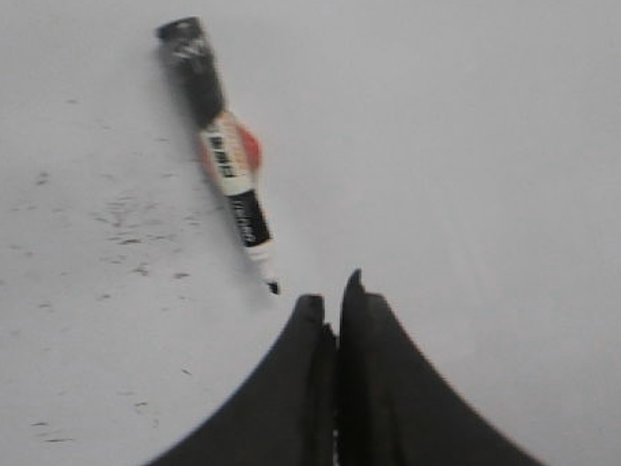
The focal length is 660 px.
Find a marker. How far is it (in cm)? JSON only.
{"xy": [227, 146], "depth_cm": 31.6}
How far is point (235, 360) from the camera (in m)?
0.37
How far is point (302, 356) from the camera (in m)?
0.10
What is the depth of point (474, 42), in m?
0.35
